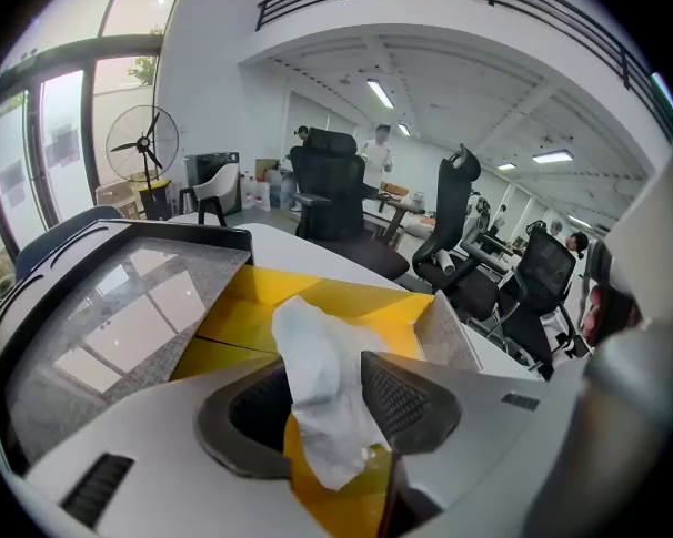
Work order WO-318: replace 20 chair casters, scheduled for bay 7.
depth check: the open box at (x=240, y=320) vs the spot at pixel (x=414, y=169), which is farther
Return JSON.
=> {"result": "spot at pixel (x=414, y=169)"}
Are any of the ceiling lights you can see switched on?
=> Yes, several of the ceiling lights are on.
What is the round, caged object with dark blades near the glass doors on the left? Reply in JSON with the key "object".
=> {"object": "fan"}
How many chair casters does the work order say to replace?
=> The work order says to replace 20 chair casters.
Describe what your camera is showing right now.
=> My gripper is holding a crumpled white tissue-like item above a yellow-lined box on a white table, in a bright office with black mesh chairs, a fan and a few people in the background.
